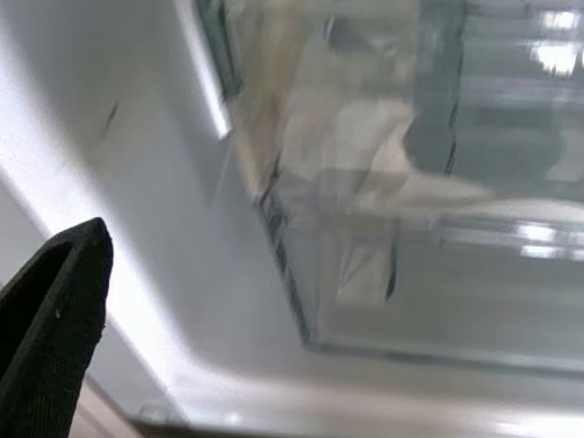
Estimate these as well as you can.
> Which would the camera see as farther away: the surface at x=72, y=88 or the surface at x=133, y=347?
The surface at x=133, y=347.
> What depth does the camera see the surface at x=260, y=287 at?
It's roughly 0.25 m from the lens.
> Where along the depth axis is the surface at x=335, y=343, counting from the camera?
Maybe 0.26 m.
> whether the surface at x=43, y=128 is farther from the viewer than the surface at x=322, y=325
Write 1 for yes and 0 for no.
0
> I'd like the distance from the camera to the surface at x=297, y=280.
It's roughly 0.25 m from the lens.
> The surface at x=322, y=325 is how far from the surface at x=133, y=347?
approx 0.07 m
